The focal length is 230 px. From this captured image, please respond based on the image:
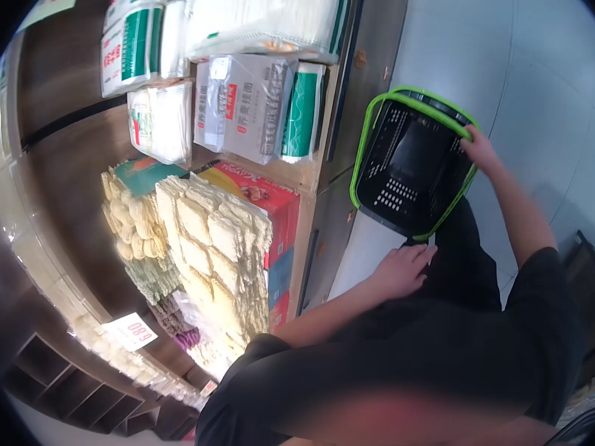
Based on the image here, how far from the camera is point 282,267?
81.1 centimetres

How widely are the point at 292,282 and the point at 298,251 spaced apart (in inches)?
7.16

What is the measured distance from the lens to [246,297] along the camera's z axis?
66.9 centimetres

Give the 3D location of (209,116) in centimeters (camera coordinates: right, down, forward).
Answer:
(-22.0, -26.2, 49.2)

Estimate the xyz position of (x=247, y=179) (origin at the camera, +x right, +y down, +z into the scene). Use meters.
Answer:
(-0.158, -0.136, 0.698)

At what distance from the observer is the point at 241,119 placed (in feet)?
1.491

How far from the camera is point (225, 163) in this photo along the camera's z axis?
0.761 meters

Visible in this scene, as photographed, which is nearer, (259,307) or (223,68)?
(223,68)

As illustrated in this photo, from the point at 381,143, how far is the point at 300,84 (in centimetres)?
48.6

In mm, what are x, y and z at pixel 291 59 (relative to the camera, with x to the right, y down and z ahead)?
(-17, -321, 363)

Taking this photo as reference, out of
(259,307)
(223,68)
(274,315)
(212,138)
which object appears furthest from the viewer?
(274,315)

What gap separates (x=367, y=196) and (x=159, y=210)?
0.770m

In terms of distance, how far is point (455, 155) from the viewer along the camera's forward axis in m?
0.832

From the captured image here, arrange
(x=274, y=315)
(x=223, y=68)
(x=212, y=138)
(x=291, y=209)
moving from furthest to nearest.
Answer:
(x=274, y=315) → (x=291, y=209) → (x=212, y=138) → (x=223, y=68)

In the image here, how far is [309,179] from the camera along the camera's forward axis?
0.635 m

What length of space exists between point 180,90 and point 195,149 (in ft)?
0.742

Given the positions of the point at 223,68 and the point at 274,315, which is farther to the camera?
the point at 274,315

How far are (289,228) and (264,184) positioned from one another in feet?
0.515

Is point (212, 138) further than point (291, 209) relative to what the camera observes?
No

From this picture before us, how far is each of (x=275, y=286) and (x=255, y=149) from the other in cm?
52.0

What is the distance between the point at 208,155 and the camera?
2.455 ft

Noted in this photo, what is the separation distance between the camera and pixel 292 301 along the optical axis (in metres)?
0.963

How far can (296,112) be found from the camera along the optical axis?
45.5 cm
